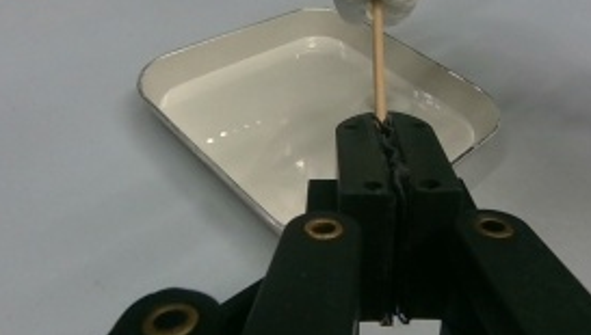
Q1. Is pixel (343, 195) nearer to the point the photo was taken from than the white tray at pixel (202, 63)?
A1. Yes

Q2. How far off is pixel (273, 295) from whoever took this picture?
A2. About 2.4in

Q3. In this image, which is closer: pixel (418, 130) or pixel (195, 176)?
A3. Pixel (418, 130)

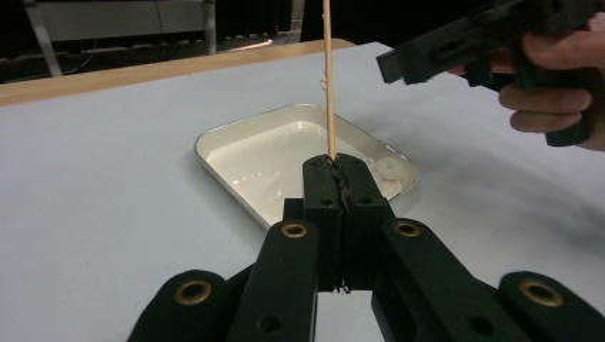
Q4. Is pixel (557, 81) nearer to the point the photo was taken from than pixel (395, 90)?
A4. Yes

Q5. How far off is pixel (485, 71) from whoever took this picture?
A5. About 8.2in

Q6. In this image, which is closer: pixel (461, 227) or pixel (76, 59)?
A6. Pixel (461, 227)

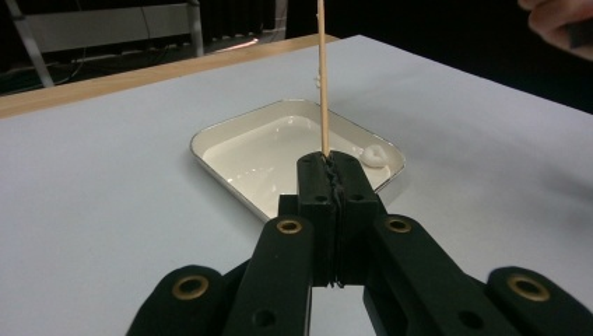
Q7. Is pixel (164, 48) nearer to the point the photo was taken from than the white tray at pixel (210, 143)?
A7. No

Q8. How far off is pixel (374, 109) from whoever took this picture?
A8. About 15.0in

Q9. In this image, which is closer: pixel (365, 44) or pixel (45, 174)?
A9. Pixel (45, 174)

